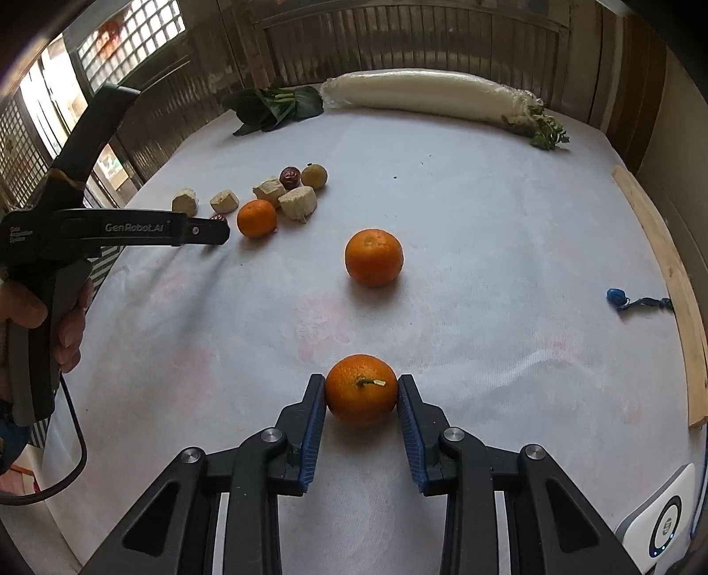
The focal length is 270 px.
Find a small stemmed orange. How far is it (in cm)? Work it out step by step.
Location: (361, 389)
Endpoints: (325, 390), (397, 390)
Size in pixels = 397 − 325 = 72 px
True size ≈ 3.0 cm
Depth = focal length × true size ÷ size in pixels = 270 × 3.0 ÷ 72 = 11.2 cm
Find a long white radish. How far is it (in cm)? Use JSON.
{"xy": [424, 94], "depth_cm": 26.1}
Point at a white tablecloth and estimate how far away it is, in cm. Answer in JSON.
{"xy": [486, 221], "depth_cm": 17.7}
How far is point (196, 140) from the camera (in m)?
0.414
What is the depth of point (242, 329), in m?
0.162
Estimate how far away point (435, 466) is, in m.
0.068
